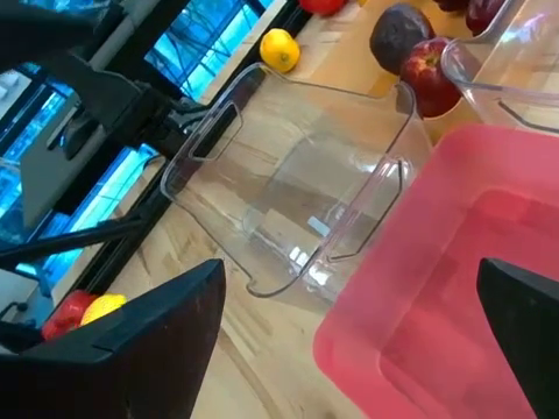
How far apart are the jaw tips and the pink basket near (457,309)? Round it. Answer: 19 cm
